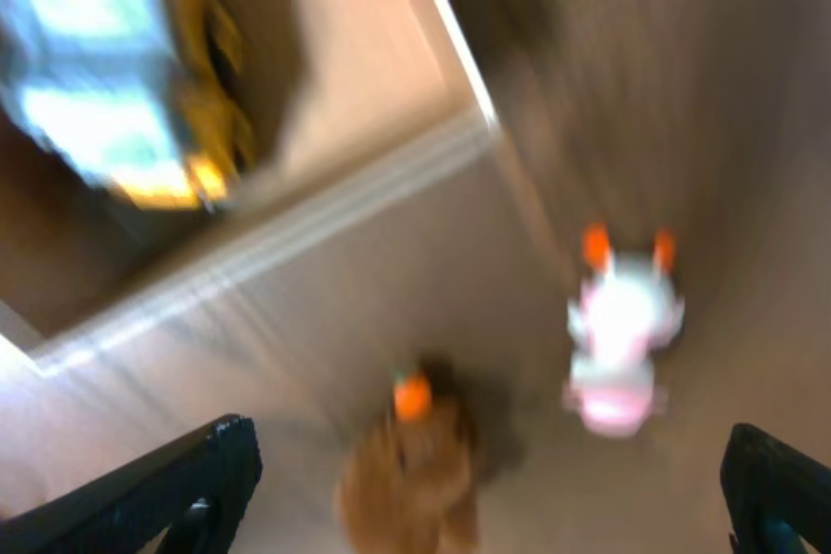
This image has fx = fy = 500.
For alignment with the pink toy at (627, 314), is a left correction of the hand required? no
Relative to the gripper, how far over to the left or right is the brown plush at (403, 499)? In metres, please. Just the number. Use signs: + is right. -0.046
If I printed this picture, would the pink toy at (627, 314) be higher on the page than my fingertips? yes
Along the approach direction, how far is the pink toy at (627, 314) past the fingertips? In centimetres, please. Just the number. 18.2
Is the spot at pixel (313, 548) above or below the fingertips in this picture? below
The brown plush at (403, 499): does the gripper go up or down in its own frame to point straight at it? down
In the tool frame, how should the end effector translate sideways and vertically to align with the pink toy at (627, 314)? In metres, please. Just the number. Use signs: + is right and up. [0.082, -0.070]
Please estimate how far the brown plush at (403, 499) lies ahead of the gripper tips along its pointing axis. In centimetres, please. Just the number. 13.1
